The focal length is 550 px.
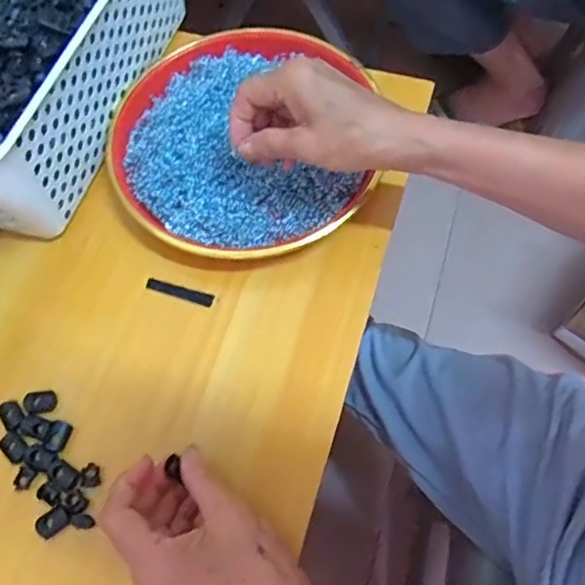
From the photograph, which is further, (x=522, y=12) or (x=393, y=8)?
(x=393, y=8)

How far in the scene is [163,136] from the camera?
17.21 inches

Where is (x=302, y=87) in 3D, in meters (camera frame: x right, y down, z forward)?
(0.006, -0.125, 0.334)

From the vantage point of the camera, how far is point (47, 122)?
372 millimetres

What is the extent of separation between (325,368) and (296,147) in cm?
15.1

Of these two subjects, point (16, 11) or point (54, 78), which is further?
point (16, 11)

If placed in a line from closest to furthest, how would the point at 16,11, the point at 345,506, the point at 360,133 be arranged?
the point at 360,133, the point at 16,11, the point at 345,506

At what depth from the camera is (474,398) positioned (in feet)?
1.753

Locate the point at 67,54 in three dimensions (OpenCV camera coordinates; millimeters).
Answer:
(-155, -164, 376)

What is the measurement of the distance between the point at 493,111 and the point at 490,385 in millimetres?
676

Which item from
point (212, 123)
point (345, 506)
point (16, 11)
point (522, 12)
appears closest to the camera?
point (212, 123)

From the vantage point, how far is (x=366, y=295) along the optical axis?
40.5 centimetres

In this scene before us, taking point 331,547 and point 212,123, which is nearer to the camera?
point 212,123

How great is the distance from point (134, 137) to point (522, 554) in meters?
0.468

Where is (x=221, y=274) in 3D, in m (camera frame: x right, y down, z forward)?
(-0.054, -0.014, 0.415)

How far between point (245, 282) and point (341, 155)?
0.121 metres

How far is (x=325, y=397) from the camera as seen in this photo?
376mm

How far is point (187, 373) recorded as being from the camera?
39.2 centimetres

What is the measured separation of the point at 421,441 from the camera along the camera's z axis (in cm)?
55.3

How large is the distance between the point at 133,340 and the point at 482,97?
85.6cm

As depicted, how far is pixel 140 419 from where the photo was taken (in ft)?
1.244

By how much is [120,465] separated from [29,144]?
0.219m

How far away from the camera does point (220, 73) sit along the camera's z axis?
45.9cm
